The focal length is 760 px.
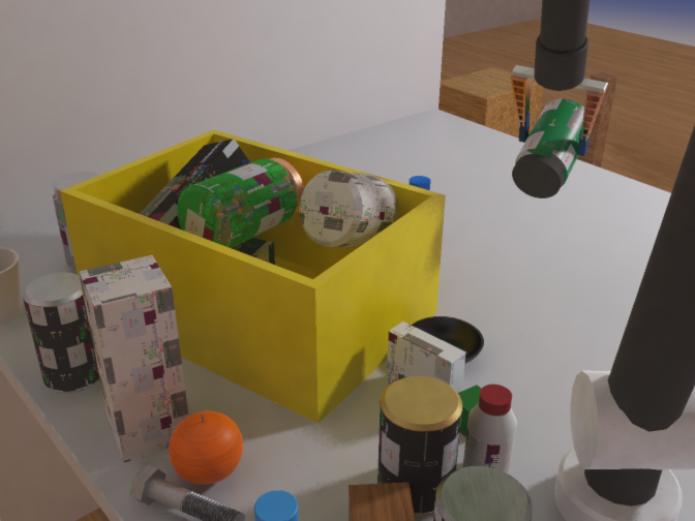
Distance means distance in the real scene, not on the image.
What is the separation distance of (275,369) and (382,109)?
0.919 meters

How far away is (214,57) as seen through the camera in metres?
1.304

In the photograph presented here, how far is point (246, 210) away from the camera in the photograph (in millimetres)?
873

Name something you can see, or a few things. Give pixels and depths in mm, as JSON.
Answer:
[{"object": "bottle", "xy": [491, 430], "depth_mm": 694}, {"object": "bolt", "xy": [179, 497], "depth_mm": 693}, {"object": "can", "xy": [419, 436], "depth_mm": 652}, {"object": "jar", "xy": [549, 150], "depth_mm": 916}]

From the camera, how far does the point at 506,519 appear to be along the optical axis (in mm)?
561

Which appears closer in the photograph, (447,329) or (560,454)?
(560,454)

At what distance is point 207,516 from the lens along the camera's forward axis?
2.231 feet

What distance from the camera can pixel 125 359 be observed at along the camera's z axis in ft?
2.323

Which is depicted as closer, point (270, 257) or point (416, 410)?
point (416, 410)

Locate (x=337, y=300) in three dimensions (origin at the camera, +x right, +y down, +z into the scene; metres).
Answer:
(-0.010, 0.040, 0.769)

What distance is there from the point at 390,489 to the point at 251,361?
23.8cm

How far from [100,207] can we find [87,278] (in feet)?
0.632

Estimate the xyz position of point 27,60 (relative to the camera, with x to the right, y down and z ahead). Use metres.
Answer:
(-0.462, -0.289, 1.111)

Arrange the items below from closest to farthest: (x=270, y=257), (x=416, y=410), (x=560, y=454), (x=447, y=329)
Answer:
(x=416, y=410)
(x=560, y=454)
(x=447, y=329)
(x=270, y=257)

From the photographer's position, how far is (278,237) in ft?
3.596

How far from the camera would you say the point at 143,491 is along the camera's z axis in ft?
2.299

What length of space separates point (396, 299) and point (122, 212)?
0.328 metres

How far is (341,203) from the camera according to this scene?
86.0 cm
